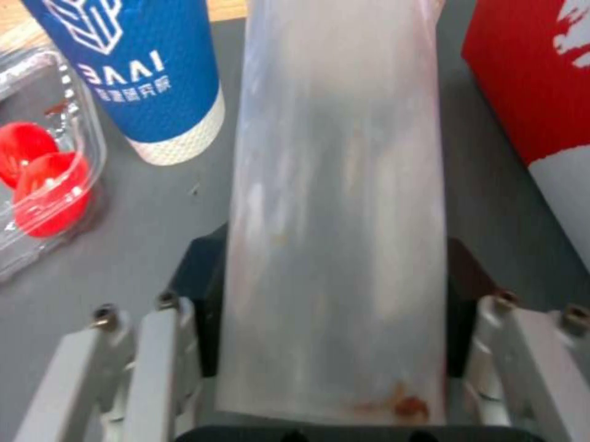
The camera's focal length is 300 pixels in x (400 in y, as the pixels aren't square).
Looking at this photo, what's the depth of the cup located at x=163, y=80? 12.9 centimeters
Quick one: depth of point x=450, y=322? 9.2 centimeters
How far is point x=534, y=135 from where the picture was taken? 12.4 centimeters
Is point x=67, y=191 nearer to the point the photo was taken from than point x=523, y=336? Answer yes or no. no
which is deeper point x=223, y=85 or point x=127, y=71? point x=223, y=85
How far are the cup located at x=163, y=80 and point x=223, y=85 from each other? 6.1 centimeters
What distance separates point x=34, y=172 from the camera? 13.4 centimeters
